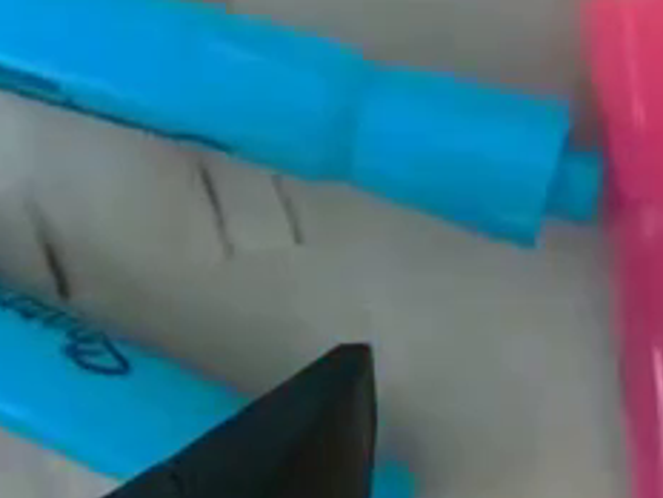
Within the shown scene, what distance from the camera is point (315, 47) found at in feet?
0.36

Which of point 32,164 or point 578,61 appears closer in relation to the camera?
point 578,61

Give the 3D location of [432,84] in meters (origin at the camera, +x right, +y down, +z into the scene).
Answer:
(0.012, -0.019, 0.106)

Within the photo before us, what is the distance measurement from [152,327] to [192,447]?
0.198 feet

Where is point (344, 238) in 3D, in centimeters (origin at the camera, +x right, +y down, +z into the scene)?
(0.2, -0.1, 12.8)

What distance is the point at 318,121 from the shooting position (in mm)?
107

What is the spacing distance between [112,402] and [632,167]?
74 millimetres

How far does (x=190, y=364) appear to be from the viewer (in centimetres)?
14.1

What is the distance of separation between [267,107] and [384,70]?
0.046 ft

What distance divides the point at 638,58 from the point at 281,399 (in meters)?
0.05

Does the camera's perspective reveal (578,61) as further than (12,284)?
No

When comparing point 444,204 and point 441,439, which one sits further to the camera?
point 441,439

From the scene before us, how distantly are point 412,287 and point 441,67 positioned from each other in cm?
3.0

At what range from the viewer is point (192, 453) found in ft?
0.27

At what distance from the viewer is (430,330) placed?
0.422ft

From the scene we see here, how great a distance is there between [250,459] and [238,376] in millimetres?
61

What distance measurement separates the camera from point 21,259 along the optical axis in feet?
0.47

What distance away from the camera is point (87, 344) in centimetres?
13.3

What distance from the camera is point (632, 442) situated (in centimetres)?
11.4

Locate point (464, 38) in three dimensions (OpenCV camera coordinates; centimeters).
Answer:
(1.7, -2.7, 11.6)

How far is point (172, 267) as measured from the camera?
0.450ft
